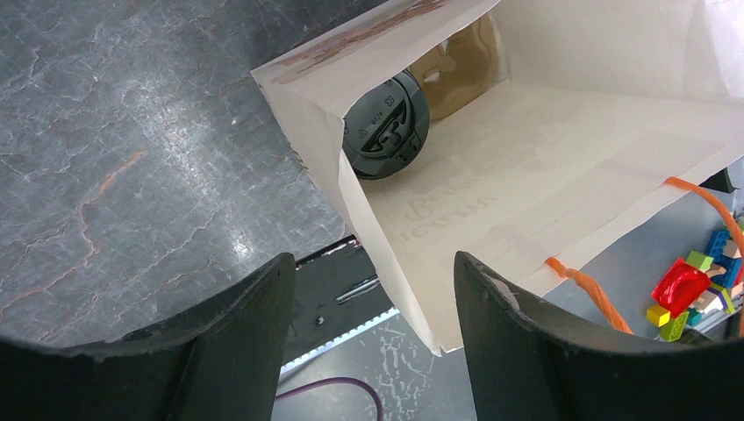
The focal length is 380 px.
I need to move sideways to line up with the paper bag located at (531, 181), and the move is 95 millimeters to the right.
The fingertips would draw level with the paper bag after a forward move of 78 millimeters.
